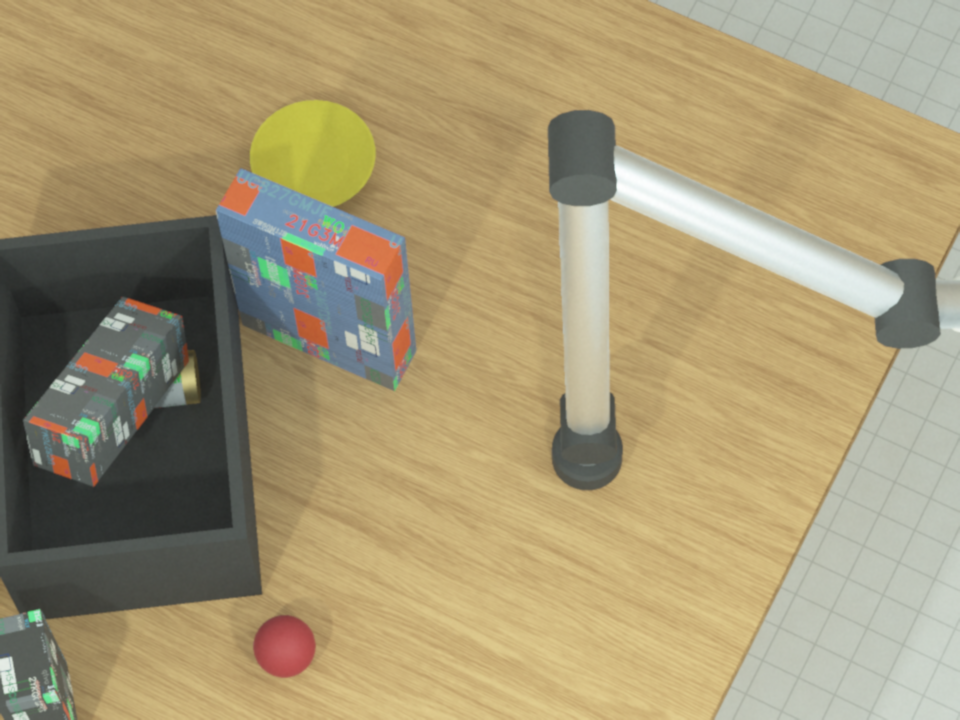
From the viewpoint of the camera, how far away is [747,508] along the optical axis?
3.008 metres

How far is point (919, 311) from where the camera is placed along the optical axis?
8.235 ft

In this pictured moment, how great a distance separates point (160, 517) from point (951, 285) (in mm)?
946

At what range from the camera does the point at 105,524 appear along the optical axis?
118.65 inches

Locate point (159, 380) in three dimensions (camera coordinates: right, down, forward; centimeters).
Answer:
(-34.8, 2.2, 297.4)

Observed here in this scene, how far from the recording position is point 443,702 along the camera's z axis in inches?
115.07

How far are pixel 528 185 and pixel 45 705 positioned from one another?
84.6cm

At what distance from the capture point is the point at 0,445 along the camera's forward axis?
2874mm

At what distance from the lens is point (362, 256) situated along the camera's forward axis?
283.4 cm

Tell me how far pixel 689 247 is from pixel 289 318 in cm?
47.3

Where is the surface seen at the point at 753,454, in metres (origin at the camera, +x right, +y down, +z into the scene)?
(0.303, 0.105, 3.035)

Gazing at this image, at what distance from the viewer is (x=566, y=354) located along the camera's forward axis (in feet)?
9.065

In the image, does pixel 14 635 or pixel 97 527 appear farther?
pixel 97 527

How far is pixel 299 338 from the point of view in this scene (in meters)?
3.069

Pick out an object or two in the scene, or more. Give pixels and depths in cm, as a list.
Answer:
- plate (315, 150): 320.4 cm

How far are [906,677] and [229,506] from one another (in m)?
1.016

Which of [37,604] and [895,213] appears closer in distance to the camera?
[37,604]

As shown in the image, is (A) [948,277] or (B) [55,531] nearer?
(B) [55,531]
